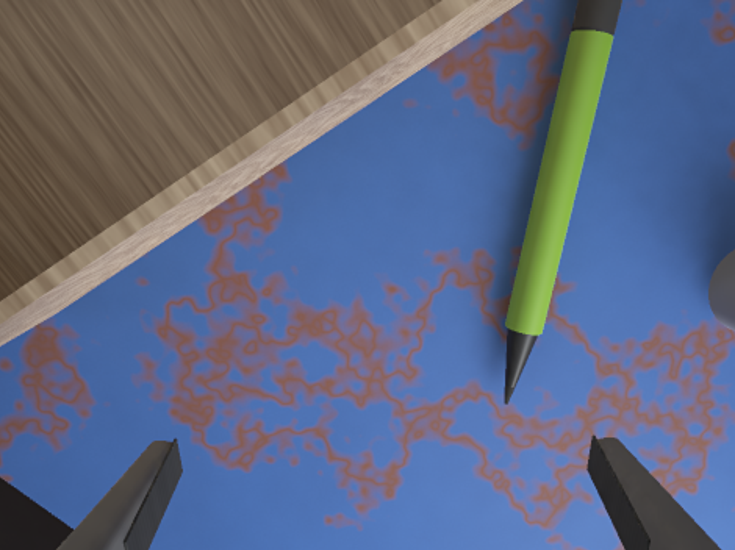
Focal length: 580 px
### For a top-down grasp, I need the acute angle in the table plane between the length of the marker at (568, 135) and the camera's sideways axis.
81°

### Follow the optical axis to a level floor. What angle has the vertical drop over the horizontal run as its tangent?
77°

